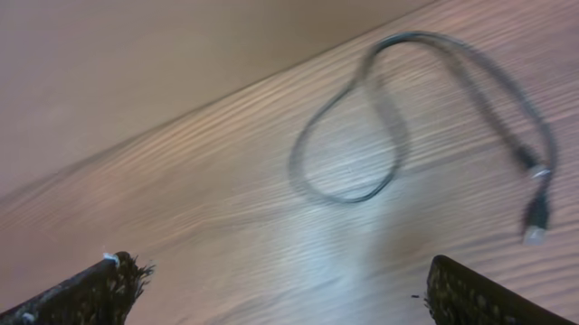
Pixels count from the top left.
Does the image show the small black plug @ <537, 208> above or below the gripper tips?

In the image, the small black plug @ <537, 208> is above the gripper tips.

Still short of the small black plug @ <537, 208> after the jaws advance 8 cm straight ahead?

yes

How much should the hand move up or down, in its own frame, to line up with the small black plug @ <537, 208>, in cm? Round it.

The gripper should go 8 cm down.

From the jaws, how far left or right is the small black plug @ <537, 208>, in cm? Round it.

23 cm right or so.

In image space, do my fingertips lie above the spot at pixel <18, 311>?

Yes.

